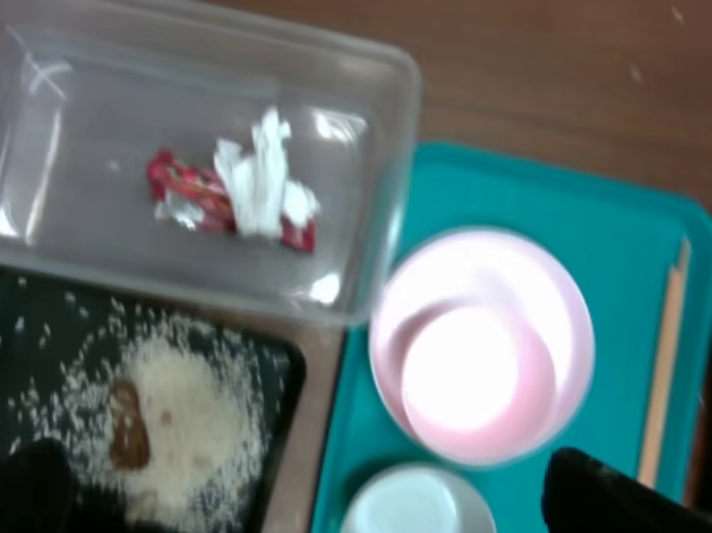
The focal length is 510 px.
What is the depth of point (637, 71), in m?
0.455
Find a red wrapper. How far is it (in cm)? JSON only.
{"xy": [182, 186], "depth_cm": 39.0}
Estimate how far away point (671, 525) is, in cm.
6.5
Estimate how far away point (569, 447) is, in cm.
45.3
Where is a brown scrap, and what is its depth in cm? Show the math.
Location: (127, 439)
Edges: (130, 380), (130, 469)
Apparent span = 469 - 380 = 89 px
Actual span ~ 6.9 cm
Depth = focal length * actual span / apparent span = 510 * 6.9 / 89 = 39.5 cm
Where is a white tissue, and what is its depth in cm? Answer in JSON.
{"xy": [261, 174], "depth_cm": 36.7}
